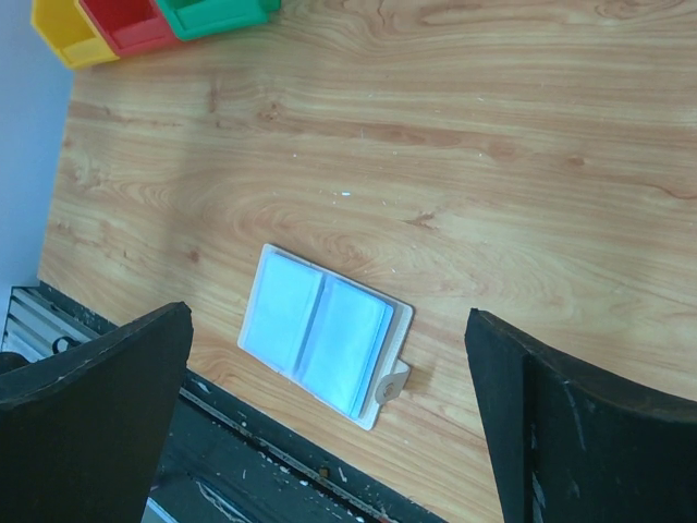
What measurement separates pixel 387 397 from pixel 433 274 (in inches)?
3.73

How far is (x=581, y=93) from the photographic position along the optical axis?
29.8 cm

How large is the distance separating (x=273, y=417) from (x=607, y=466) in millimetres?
384

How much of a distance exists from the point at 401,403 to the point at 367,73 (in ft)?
0.88

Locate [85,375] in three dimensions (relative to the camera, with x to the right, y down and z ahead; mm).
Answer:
(-51, 22, 90)

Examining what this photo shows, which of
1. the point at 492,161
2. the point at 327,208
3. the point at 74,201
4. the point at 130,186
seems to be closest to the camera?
the point at 492,161

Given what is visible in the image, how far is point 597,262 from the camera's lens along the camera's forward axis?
28.7 cm

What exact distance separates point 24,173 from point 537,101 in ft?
2.37

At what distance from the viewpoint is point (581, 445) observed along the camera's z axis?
0.08 m

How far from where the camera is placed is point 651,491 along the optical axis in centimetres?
6.1

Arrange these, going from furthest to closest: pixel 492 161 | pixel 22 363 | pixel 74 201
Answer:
1. pixel 74 201
2. pixel 22 363
3. pixel 492 161

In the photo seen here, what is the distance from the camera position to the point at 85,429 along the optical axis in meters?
0.09

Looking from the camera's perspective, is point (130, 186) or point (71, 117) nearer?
point (130, 186)

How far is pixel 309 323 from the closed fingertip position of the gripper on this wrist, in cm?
25.1

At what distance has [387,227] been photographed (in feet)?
1.21

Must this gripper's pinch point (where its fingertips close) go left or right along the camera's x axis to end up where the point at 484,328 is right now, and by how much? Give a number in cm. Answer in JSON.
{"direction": "right", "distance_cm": 4.5}

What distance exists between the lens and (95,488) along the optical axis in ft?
0.31

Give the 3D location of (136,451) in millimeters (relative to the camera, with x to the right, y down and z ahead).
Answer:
(-51, 46, 112)

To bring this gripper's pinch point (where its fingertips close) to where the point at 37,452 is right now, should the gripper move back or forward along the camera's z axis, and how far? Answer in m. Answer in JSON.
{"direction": "back", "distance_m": 0.073}

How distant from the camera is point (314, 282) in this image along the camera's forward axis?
39.5cm

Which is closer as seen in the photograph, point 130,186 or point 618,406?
point 618,406

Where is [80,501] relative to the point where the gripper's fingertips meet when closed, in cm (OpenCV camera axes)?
(-4.4, 2.9, -6.1)

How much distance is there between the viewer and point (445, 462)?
0.33m

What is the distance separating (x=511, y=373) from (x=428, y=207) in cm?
25.2

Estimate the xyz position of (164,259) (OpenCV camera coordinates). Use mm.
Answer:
(-207, -2, 524)

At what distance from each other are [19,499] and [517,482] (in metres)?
0.10

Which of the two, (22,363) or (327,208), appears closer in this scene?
(327,208)
